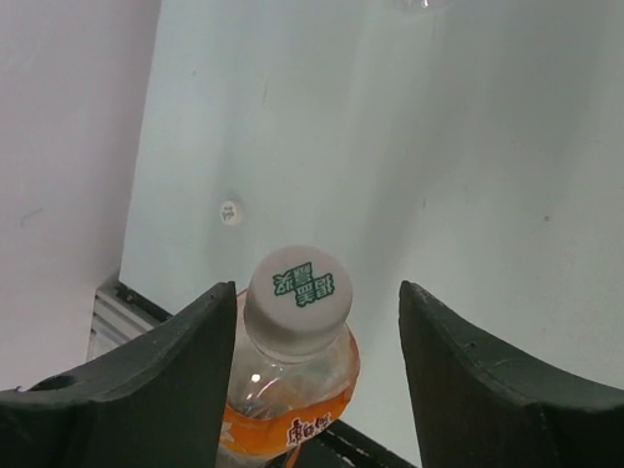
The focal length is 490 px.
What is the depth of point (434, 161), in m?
0.43
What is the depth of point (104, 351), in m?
0.79
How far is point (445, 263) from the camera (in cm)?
42.9
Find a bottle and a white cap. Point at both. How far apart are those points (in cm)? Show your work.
Bottle: at (294, 375), depth ≈ 15.5 cm
White cap: at (299, 296), depth ≈ 14.2 cm
Offset in the image plane ≈ 2.7 cm
Depth offset = 15.5 - 14.2 = 1.3 cm
Total distance = sqrt(offset in the image plane^2 + depth offset^2) = sqrt(2.7^2 + 1.3^2) = 3.0 cm
